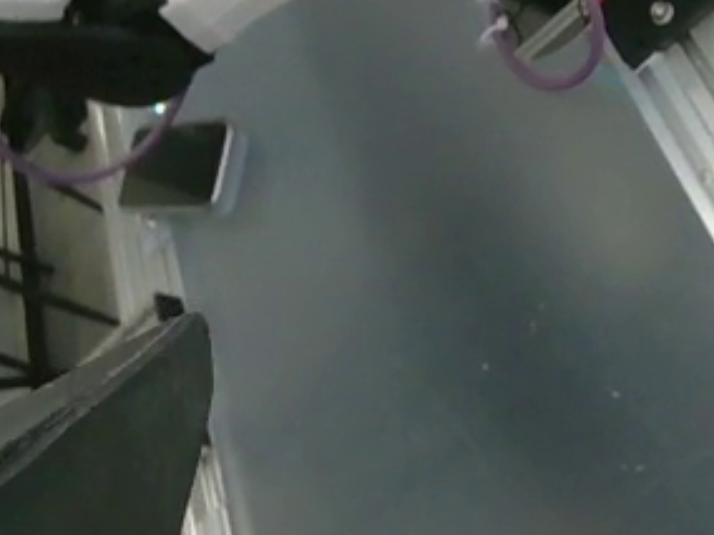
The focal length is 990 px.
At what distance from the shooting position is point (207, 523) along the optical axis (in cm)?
76.5

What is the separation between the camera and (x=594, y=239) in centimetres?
56.0

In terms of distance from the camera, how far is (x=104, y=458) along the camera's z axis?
0.115 m

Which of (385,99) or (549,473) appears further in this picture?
(385,99)

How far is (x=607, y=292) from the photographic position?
0.547m

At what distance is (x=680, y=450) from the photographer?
0.493 metres

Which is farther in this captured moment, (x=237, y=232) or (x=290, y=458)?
(x=237, y=232)

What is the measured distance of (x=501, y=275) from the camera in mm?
606

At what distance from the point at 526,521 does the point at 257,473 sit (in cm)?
24.5

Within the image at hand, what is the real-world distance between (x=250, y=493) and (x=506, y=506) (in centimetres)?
23.4

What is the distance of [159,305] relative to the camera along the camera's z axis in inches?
33.39

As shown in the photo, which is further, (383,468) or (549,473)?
(383,468)

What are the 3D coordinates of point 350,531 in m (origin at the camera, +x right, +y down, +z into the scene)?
(-0.003, 0.170, 0.654)

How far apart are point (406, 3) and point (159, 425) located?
637 millimetres

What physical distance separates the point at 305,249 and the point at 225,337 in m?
0.105

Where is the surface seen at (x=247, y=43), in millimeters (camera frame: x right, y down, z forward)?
(-93, -193, 868)

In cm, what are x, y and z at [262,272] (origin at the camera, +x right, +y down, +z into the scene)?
(-7.0, 0.3, 78.0)

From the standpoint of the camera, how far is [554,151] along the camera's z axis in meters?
0.596

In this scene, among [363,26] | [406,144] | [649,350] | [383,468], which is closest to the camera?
[649,350]

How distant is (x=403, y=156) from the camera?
0.694m

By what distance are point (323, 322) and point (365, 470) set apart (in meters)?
0.116

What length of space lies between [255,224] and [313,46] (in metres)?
0.150

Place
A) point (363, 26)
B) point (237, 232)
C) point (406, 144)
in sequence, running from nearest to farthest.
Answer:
1. point (406, 144)
2. point (363, 26)
3. point (237, 232)
